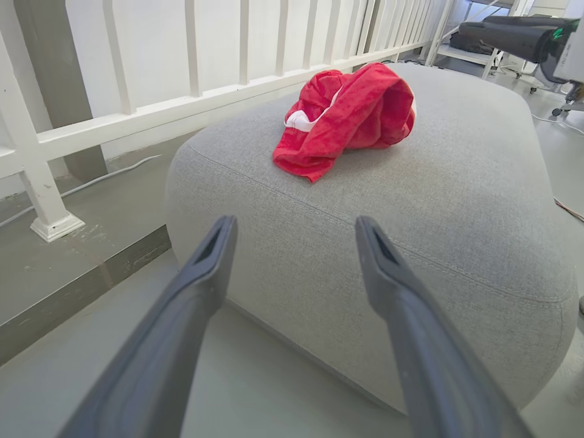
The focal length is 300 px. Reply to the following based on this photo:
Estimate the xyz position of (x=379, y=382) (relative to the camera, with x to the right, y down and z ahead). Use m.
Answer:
(0.111, 0.206, 0.378)

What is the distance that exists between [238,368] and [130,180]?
542mm

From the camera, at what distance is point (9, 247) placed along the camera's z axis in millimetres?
524

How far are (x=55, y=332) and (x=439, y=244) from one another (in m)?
0.61

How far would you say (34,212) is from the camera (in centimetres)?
60.7

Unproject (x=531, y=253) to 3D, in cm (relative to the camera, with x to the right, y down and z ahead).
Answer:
(24.5, 3.5, 30.2)

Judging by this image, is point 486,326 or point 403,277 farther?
point 486,326

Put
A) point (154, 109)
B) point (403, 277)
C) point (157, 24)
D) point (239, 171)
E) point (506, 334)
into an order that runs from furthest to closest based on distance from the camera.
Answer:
point (157, 24) → point (154, 109) → point (239, 171) → point (506, 334) → point (403, 277)

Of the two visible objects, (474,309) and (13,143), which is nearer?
(474,309)

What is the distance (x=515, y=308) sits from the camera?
28.0cm

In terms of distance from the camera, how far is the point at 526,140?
1.795ft

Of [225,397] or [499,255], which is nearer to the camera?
[499,255]

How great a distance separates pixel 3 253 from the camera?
51.2 cm

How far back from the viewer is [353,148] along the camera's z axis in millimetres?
373

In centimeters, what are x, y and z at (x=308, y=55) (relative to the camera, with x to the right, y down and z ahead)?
(6.3, -64.3, 113.1)

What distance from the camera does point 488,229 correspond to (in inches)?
12.43

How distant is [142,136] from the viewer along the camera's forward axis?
88.7 centimetres

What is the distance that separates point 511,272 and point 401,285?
0.28 m

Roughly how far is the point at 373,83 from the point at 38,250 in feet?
2.09

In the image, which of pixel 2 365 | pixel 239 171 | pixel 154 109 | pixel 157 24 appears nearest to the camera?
pixel 239 171

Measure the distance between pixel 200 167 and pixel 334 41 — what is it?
1.13m

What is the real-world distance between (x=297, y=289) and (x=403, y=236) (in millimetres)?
142

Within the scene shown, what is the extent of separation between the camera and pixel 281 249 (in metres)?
0.36
